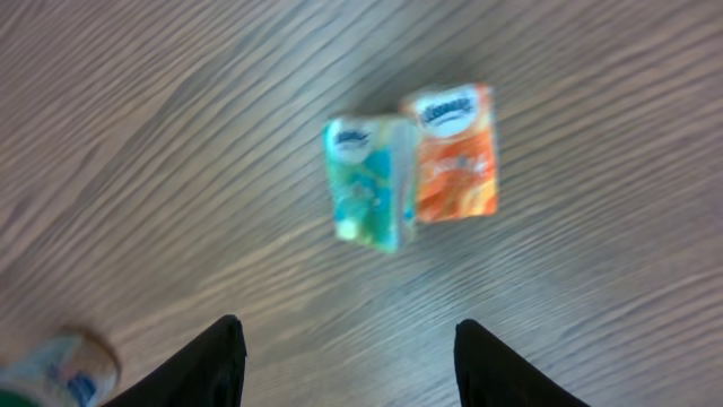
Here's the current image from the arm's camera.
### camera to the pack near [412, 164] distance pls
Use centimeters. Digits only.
20.0

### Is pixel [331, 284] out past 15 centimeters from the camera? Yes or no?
yes

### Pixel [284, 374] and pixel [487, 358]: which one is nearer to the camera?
pixel [487, 358]

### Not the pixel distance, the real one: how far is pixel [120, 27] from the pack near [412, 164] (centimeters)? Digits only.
19.6

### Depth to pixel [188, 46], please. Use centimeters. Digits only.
22.2

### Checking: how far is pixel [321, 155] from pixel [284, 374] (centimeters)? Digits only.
18.2

